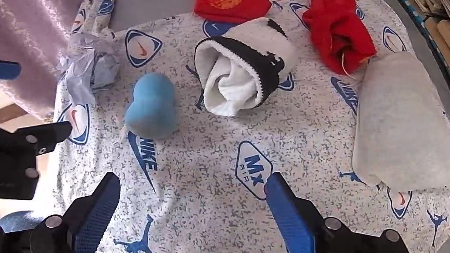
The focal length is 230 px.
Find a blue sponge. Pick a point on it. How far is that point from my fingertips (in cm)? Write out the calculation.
Where the fingertips would meet: pixel (195, 182), depth ≈ 12.9 cm
Blue sponge: pixel (151, 118), depth ≈ 16.6 cm
Ahead = object depth - fingertip depth = 16.6 - 12.9 = 3.7 cm
Right of the fingertips ≈ -3.2 cm
Down from the fingertips ≈ -3.6 cm
Total distance = √(ahead² + right² + down²) = √(3.7² + (-3.2)² + (-3.6)²) = 6.1 cm
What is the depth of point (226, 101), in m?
0.172
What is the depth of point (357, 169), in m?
0.158
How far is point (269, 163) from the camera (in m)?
0.177
